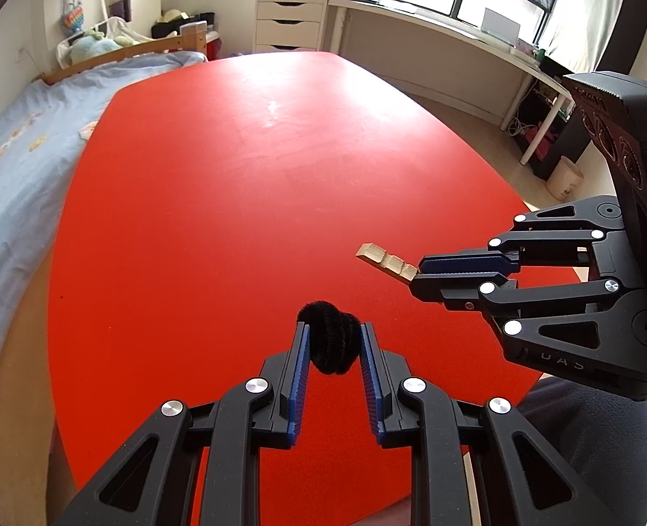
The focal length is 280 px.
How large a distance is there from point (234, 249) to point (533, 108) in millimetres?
2113

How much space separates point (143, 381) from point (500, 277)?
0.21 meters

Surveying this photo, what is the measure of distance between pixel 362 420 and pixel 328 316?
0.252 ft

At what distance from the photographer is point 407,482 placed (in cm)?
12.3

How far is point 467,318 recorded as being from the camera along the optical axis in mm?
190

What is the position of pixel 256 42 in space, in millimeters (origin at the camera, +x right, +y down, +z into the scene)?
(-348, -1098, 1048)

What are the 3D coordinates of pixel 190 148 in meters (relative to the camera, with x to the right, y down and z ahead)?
(-0.150, -0.128, 0.269)

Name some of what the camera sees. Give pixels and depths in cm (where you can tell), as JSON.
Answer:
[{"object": "red tabletop", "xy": [250, 184], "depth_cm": 24.3}, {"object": "bed", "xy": [8, 147]}, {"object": "black fuzzy ball", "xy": [331, 336], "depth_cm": 11.5}]

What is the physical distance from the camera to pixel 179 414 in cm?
6.3

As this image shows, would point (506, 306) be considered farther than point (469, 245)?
No

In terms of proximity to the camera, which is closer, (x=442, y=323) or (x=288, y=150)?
(x=442, y=323)

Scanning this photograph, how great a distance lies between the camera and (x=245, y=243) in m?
0.21

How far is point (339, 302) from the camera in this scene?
0.19 metres

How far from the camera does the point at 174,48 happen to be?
59.5 cm

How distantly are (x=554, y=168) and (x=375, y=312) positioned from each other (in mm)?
1807

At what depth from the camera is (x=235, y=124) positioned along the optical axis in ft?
0.99

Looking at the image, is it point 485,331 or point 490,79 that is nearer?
point 485,331

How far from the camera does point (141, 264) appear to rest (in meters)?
0.18
